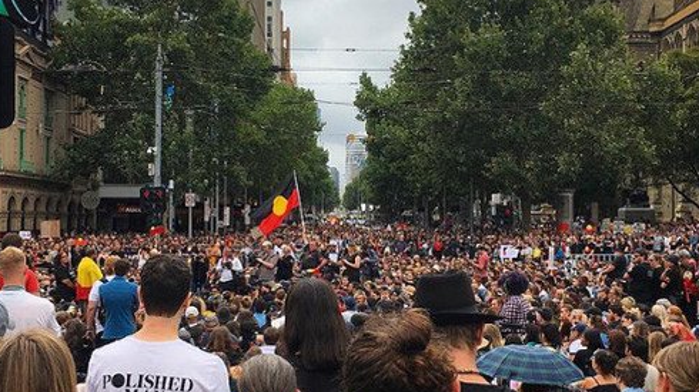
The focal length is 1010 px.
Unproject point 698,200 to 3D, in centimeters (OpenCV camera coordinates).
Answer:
(2517, 31, 7323)

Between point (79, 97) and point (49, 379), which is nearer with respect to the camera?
point (49, 379)

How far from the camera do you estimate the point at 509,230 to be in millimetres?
57408

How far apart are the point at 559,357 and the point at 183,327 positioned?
16.6ft

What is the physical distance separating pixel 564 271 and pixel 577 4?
29.8m

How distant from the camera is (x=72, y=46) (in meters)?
52.0

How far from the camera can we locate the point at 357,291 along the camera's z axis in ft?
59.1

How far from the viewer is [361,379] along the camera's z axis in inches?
98.6

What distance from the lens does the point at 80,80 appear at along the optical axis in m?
52.2

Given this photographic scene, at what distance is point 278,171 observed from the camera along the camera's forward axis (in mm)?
74459

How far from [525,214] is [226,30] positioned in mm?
18108

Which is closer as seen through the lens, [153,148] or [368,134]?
[153,148]

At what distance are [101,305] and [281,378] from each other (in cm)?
695

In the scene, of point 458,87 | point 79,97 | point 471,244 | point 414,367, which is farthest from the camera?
point 79,97

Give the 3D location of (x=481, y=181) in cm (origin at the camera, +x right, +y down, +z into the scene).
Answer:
(722, -78, 5540)

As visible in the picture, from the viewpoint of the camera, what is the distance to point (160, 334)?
15.0 feet

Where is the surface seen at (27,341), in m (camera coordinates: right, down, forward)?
(-1.00, 0.45, 3.12)

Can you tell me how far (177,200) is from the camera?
52870mm

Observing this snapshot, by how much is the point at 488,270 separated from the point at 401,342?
76.8ft

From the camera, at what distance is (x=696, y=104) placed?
5949cm

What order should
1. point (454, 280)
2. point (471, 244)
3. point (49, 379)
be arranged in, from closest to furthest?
point (49, 379) < point (454, 280) < point (471, 244)

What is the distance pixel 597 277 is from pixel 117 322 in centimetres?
1618

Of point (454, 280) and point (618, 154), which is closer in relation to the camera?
point (454, 280)
